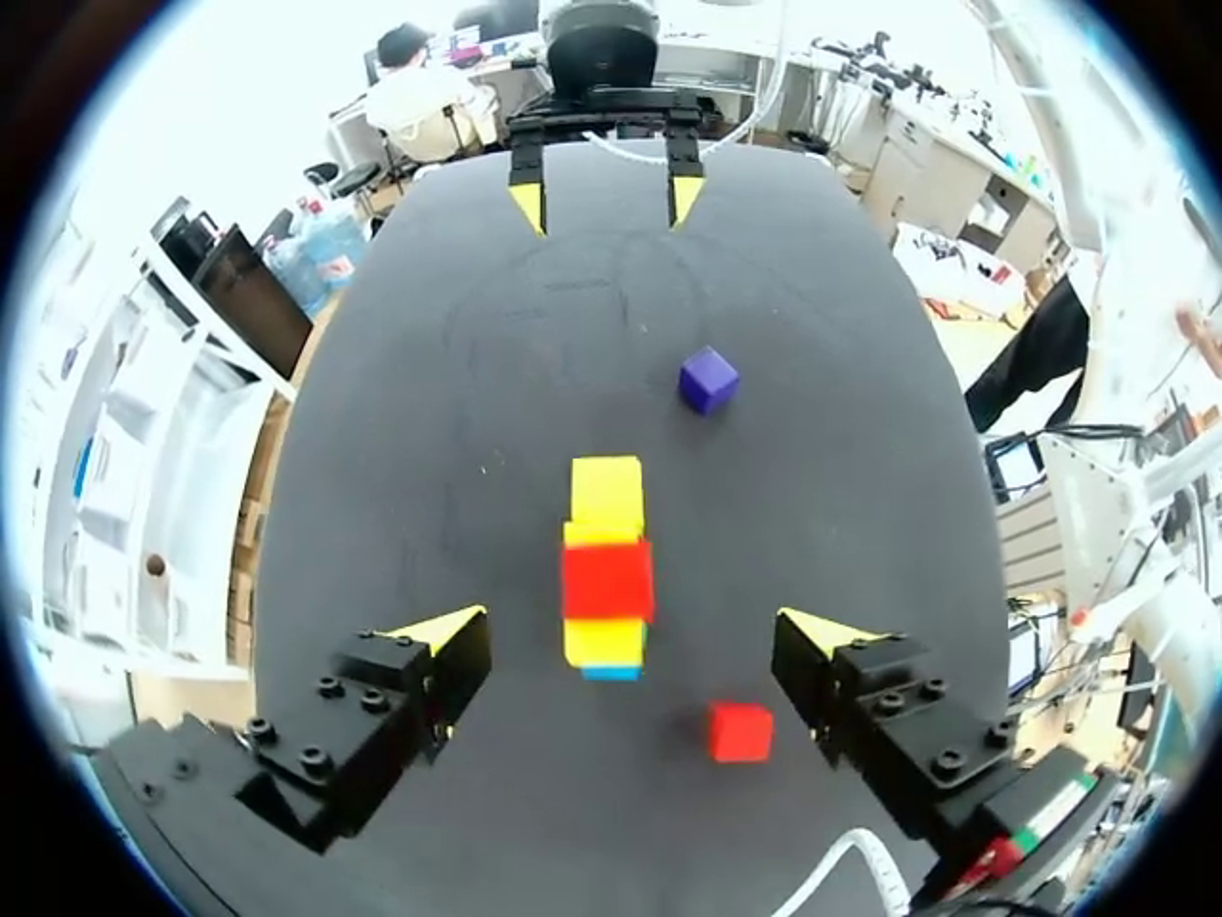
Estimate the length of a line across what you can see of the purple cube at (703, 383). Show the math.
Actual span: about 4.0 cm
Edges: (687, 400), (726, 361)
Span in the image = sqrt((726 - 687)^2 + (400 - 361)^2) = 55 px
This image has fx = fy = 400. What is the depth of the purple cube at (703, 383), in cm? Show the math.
Distance from the camera = focal length * actual span / span in the image = 400 * 4.0 / 55 = 29.1 cm
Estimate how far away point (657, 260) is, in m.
0.36
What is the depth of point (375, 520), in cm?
26.6
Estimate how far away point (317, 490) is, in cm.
27.6
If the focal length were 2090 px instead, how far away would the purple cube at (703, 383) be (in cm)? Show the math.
Distance from the camera = focal length * actual span / span in the image = 2090 * 4.0 / 55 = 152.0 cm
